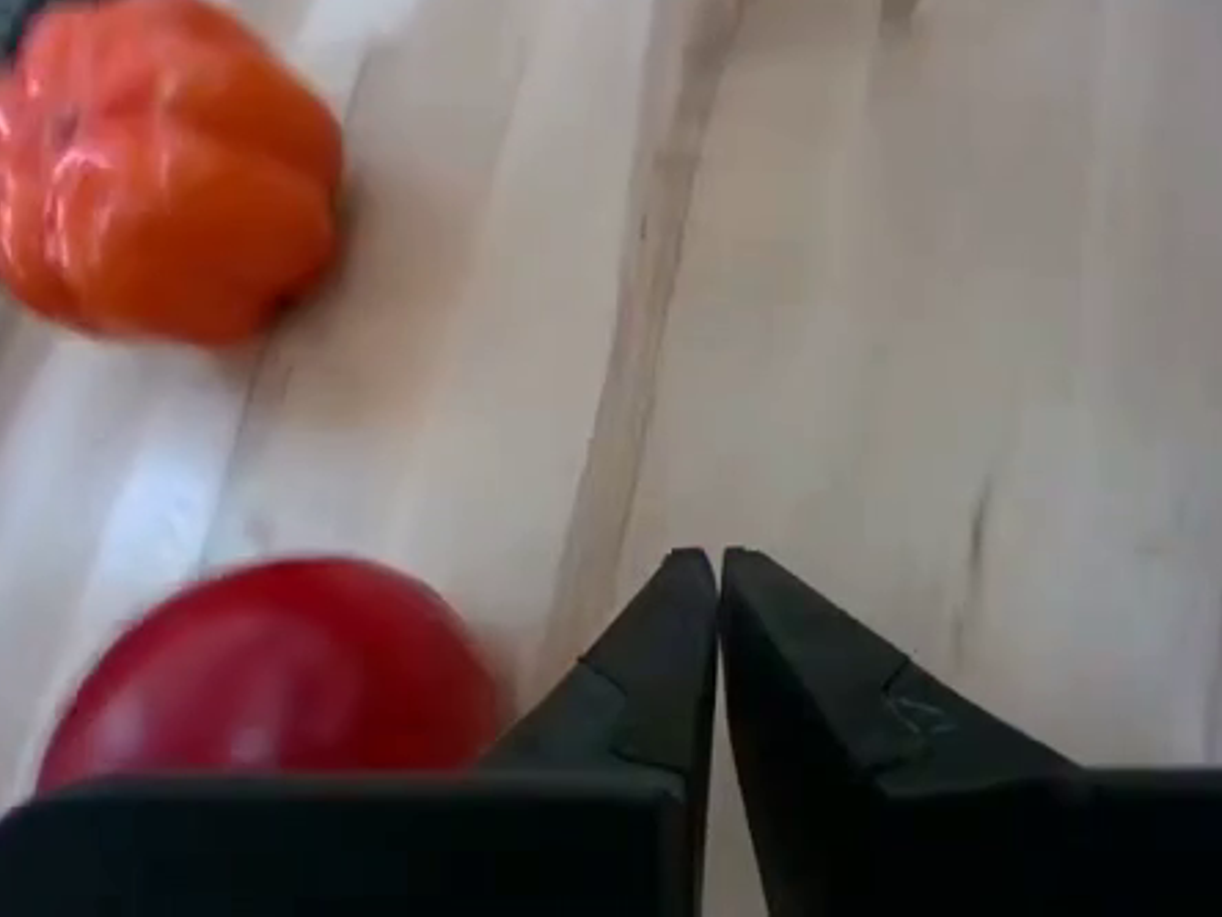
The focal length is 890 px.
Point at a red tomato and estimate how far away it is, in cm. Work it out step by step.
Pixel: (301, 667)
Endpoints: (86, 679), (479, 658)
Size in the image = √((479 − 86)² + (679 − 658)²) = 394 px
Physical size ≈ 6.0 cm
Depth = focal length × physical size / size in the image = 890 × 6.0 / 394 = 13.6 cm
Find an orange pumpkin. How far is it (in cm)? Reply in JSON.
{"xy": [152, 161], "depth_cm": 18.7}
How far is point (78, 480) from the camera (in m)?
0.24
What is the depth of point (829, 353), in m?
0.17
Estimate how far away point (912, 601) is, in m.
0.15
